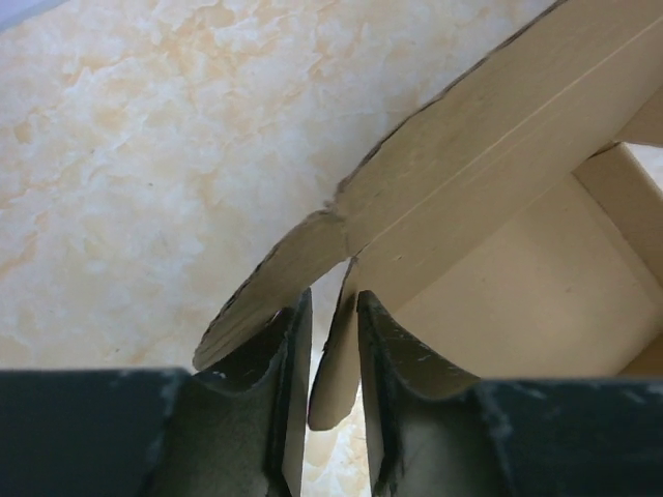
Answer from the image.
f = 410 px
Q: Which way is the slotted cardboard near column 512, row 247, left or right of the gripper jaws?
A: Looks like right.
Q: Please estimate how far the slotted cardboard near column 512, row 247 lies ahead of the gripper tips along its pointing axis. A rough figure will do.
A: Approximately 16 cm.
